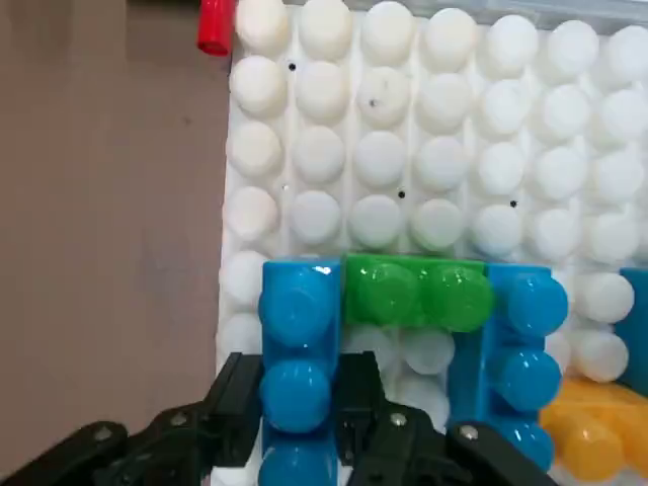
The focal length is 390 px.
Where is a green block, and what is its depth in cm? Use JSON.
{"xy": [395, 291], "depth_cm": 15.7}
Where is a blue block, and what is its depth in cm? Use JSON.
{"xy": [502, 375], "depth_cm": 16.6}
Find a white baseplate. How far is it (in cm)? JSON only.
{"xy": [417, 159], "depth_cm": 19.7}
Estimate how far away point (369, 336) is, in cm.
19.9
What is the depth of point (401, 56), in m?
0.195
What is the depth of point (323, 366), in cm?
13.0
